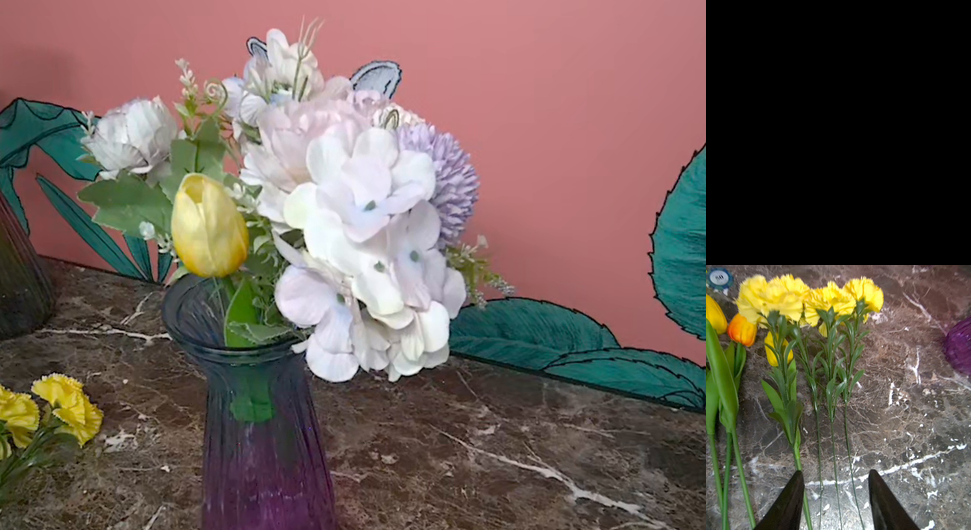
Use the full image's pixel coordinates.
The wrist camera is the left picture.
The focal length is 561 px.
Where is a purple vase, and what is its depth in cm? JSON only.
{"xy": [266, 471], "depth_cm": 36.6}
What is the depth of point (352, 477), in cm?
51.9
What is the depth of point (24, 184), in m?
0.792
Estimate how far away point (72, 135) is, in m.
0.724
